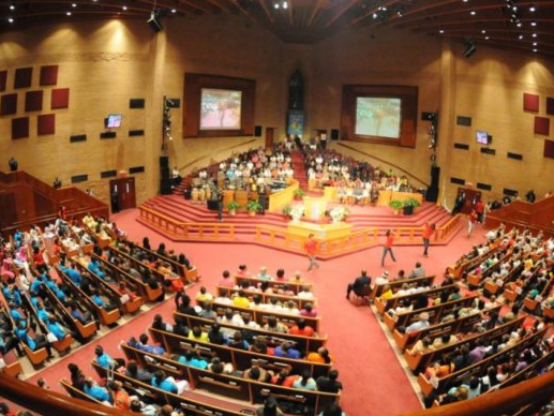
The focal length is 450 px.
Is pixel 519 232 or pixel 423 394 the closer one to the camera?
pixel 423 394

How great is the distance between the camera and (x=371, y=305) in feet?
38.3

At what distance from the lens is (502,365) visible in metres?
8.06

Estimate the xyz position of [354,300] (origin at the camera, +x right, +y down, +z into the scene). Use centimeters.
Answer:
(204, 245, 1188)

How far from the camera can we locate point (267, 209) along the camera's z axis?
18783 mm

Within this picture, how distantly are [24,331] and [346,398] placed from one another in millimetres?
6370

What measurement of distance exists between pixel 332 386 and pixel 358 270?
24.0 feet

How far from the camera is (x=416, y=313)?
34.0 ft

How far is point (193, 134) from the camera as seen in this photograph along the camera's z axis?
23.6 metres

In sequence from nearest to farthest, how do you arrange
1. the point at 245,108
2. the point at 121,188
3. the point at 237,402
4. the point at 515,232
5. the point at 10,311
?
1. the point at 237,402
2. the point at 10,311
3. the point at 515,232
4. the point at 121,188
5. the point at 245,108

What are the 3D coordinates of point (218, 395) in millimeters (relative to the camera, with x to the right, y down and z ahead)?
(-1039, 3314, 8047)

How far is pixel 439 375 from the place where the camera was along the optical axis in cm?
780

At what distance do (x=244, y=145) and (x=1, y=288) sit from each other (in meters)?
16.5

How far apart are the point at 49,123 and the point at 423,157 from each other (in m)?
18.2

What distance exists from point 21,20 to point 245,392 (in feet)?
53.1

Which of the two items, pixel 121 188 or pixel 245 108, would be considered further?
pixel 245 108

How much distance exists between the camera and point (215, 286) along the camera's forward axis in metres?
12.0

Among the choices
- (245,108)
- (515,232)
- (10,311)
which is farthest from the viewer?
(245,108)

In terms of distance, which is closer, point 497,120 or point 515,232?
point 515,232

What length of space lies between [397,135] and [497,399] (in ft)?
81.5

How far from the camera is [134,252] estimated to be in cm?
1382

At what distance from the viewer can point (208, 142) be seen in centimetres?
2441

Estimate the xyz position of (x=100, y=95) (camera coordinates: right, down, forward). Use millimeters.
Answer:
(-7861, -4987, 20650)
